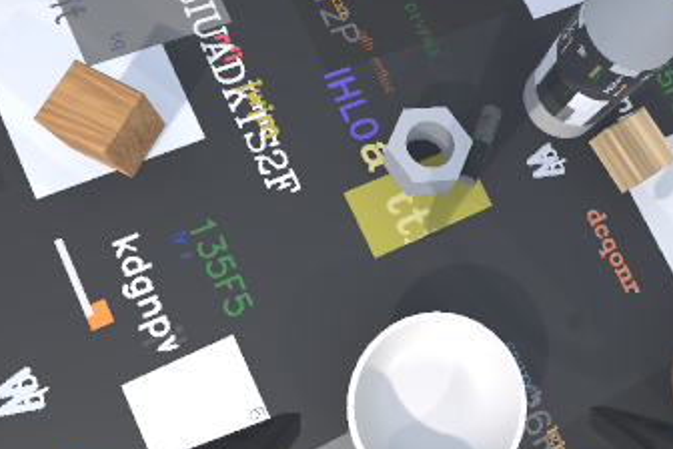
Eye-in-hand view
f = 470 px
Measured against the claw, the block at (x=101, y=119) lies left.
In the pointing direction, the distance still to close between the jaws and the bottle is 3 cm.
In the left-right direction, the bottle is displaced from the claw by 8 cm right.
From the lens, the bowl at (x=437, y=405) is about 23 cm away.
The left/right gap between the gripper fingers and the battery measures 3 cm right.
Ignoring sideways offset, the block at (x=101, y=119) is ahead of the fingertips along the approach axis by 4 cm.
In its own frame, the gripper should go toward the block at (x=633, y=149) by 11 cm right and 12 cm up.
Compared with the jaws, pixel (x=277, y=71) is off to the left.
